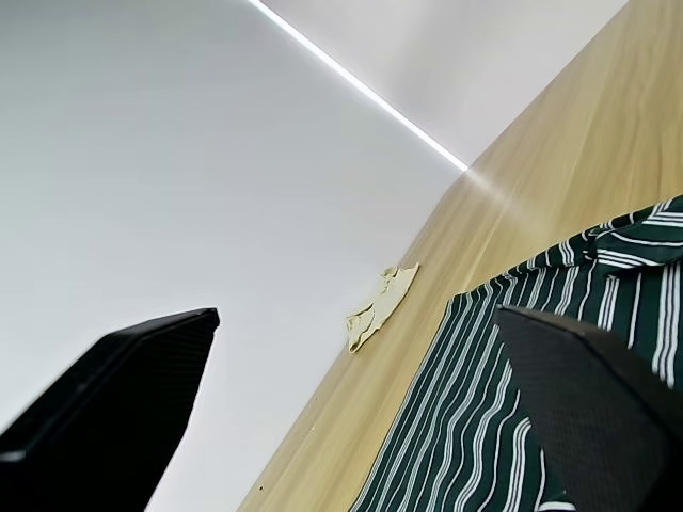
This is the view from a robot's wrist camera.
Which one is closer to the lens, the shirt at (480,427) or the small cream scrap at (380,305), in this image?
the shirt
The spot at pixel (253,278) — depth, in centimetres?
around 71.8 centimetres
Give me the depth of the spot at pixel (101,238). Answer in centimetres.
around 62.8 centimetres
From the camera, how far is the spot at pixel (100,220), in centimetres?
around 63.7 centimetres
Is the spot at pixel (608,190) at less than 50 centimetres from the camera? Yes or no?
yes
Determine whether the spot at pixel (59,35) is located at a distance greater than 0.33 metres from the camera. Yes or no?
yes
